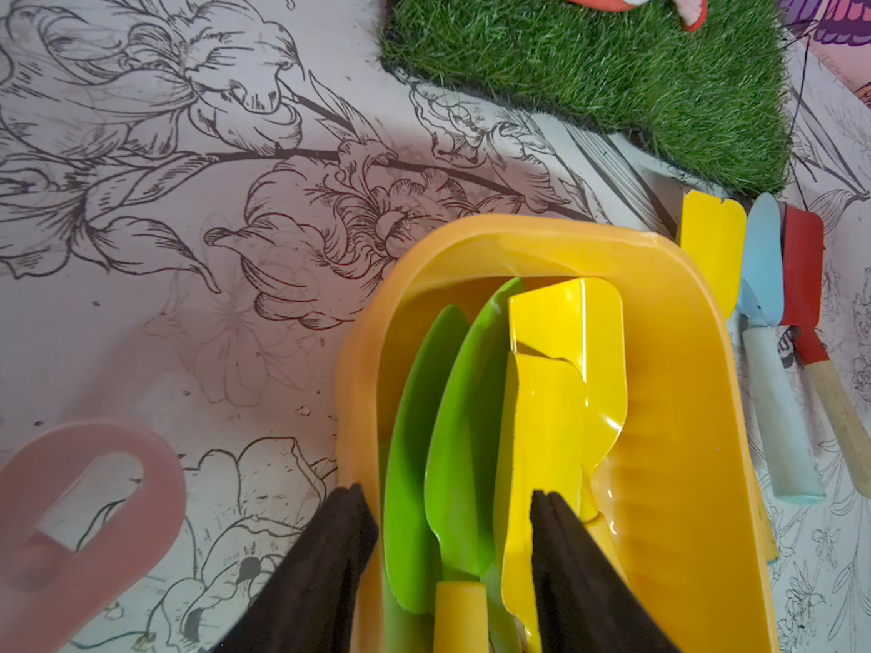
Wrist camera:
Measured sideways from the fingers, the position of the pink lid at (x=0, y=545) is 11cm left.
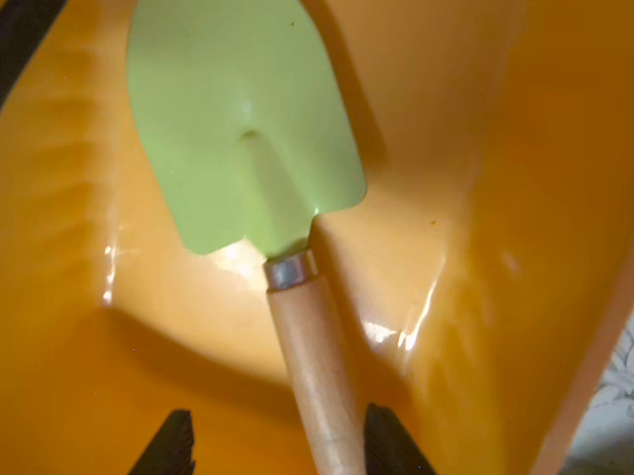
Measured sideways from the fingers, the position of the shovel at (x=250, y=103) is 1cm left.
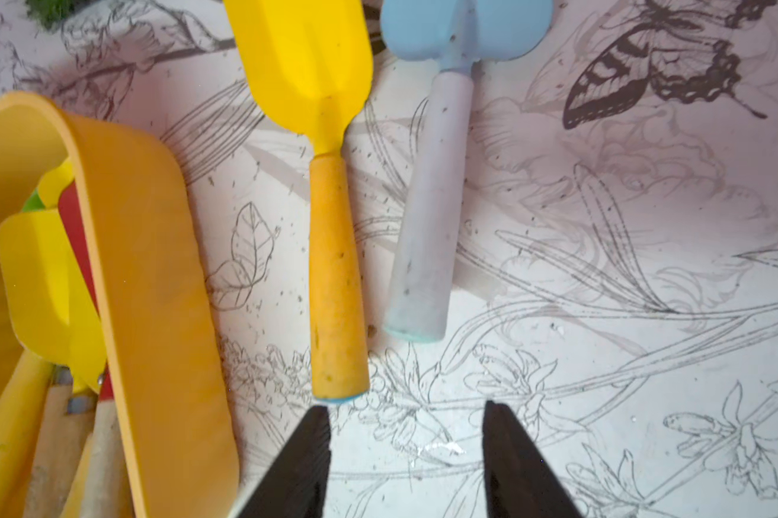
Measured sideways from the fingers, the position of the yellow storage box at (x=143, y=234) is 13cm left.
